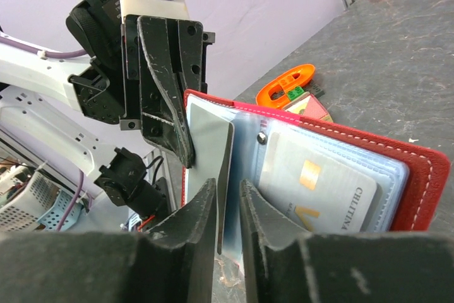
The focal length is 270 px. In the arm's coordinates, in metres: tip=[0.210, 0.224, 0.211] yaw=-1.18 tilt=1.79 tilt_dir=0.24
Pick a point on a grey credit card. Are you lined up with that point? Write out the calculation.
Grey credit card: at (209, 142)
Going straight down, the gripper lands at: (230, 185)
Error right in the picture ≈ -0.005 m
Error up in the picture ≈ 0.026 m
Picture right, in the arm's axes = (cos(yaw), sin(yaw)) = (cos(-1.18), sin(-1.18)) = (0.381, -0.925)
Picture up, in the arm's axes = (-sin(yaw), cos(yaw)) = (0.925, 0.381)
Move = error right * picture right + error up * picture up = -0.005 * (0.381, -0.925) + 0.026 * (0.925, 0.381) = (0.022, 0.015) m
Goal = tip + move = (0.210, 0.224) + (0.022, 0.015) = (0.232, 0.239) m
Length of the move = sqrt(0.022^2 + 0.015^2) = 0.027 m
Lined up (within 0.02 m)? 0.027 >= 0.02, so no
